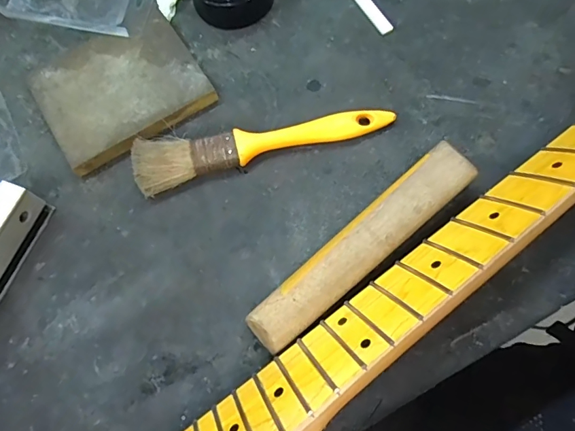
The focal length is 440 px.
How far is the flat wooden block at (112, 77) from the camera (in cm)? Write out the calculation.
Opposite edges: (47, 125), (186, 46)
Actual size parallel to the image plane ≈ 12.5 cm
Size in the image = √((186 − 47)² + (125 − 46)²) = 160 px
Distance from the camera = focal length × actual size ÷ size in the image = 440 × 12.5 ÷ 160 = 34.4 cm
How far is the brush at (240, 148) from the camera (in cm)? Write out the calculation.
Opposite edges: (131, 158), (392, 123)
Actual size parallel to the image plane ≈ 19.3 cm
Size in the image = √((392 − 131)² + (158 − 123)²) = 263 px
Distance from the camera = focal length × actual size ÷ size in the image = 440 × 19.3 ÷ 263 = 32.3 cm
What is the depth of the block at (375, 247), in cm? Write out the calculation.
Opposite edges: (257, 338), (463, 155)
Actual size parallel to the image plane ≈ 18.2 cm
Size in the image = √((463 − 257)² + (338 − 155)²) = 276 px
Distance from the camera = focal length × actual size ÷ size in the image = 440 × 18.2 ÷ 276 = 29.0 cm
